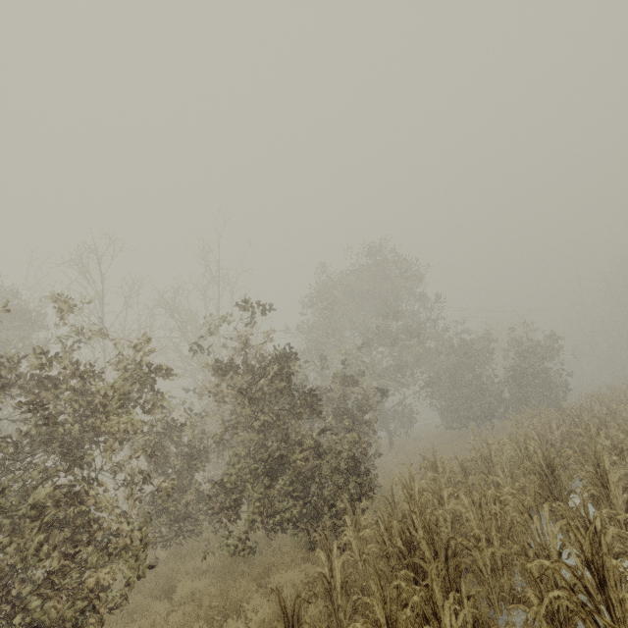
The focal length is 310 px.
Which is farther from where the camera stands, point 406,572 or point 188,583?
point 188,583

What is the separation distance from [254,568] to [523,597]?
16.3 ft

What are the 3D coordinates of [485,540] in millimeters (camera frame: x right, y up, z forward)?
(2786, -3680, 5109)

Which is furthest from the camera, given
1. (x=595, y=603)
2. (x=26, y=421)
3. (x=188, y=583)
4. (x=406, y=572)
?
(x=188, y=583)

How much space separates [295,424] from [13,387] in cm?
579

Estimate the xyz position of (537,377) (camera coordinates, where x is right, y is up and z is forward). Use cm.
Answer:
(1431, -406, 2012)

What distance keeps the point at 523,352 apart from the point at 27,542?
72.7 ft

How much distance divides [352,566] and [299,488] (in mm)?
2094

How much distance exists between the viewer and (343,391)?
38.8 ft

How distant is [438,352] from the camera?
2031cm

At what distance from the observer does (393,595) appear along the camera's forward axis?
496 centimetres

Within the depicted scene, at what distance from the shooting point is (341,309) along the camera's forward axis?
22.5m

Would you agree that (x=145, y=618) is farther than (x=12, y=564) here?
Yes

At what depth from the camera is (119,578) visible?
850cm

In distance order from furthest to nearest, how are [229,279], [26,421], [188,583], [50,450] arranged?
1. [229,279]
2. [188,583]
3. [26,421]
4. [50,450]

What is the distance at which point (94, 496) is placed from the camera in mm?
4738

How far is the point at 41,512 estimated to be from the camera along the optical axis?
4121 millimetres

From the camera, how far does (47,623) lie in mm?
4328

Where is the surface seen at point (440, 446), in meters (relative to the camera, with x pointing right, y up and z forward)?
(7.01, -7.40, 17.47)

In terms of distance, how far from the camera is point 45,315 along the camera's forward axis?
12.0 metres

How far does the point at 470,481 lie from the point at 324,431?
11.2ft

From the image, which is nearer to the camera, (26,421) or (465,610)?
(465,610)
